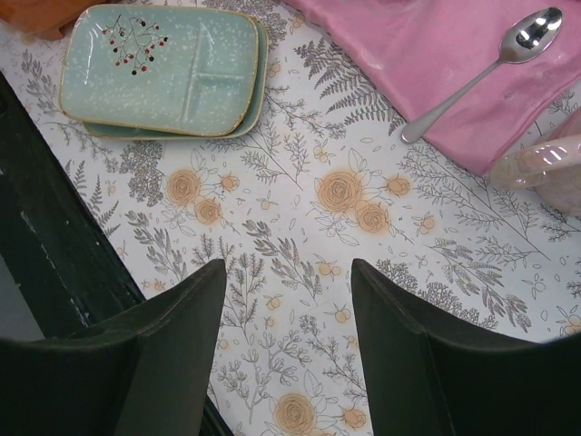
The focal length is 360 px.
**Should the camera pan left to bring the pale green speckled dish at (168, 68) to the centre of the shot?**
yes

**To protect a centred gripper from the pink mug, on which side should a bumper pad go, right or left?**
right

